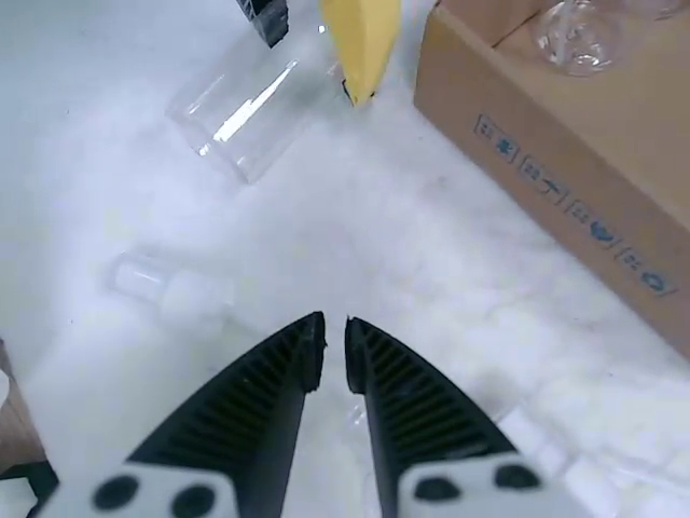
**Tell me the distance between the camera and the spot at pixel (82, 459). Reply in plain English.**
The depth is 16.7cm.

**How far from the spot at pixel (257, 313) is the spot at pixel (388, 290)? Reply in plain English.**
5.1cm

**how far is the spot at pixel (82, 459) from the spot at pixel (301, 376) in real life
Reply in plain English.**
About 10.2cm, straight-line.

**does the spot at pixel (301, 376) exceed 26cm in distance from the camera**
nope

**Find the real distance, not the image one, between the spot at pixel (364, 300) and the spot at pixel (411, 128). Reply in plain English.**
~7.5cm

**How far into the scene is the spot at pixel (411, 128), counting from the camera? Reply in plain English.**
It's about 20.3cm away.

